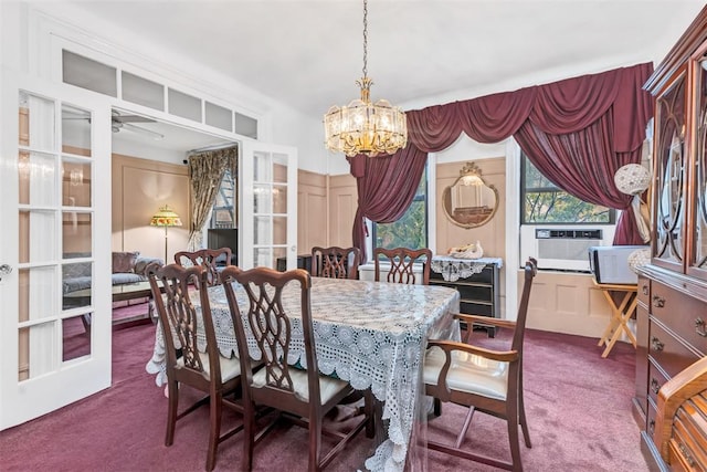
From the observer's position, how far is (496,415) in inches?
61.0

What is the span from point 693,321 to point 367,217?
349cm

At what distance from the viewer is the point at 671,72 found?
1716mm

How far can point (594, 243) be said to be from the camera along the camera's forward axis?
11.6 feet

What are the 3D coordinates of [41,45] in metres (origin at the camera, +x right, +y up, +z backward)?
(-2.13, 1.30, -2.30)

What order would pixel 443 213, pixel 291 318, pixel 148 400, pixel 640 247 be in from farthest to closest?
pixel 443 213 → pixel 640 247 → pixel 148 400 → pixel 291 318

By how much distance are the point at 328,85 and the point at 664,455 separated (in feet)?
12.9

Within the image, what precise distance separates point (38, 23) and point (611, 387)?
15.8ft

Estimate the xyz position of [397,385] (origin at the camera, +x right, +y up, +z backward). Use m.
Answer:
(0.19, -0.65, -1.46)

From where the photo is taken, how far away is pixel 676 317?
5.16 ft

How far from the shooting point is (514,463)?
1523 millimetres

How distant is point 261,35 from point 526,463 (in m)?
3.52

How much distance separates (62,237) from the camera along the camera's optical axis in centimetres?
233

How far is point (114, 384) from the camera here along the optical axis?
8.55 ft

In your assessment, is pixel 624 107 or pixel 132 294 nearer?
pixel 624 107

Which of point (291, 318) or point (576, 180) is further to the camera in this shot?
point (576, 180)

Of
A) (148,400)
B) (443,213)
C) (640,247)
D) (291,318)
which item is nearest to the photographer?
(291,318)

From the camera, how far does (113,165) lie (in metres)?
5.48

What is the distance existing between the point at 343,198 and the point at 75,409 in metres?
3.71

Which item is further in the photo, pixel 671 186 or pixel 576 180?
pixel 576 180

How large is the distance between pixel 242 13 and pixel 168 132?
3.50m

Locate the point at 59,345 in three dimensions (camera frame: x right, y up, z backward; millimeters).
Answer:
(-2012, -748, -2305)

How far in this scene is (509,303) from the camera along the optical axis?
3891 millimetres
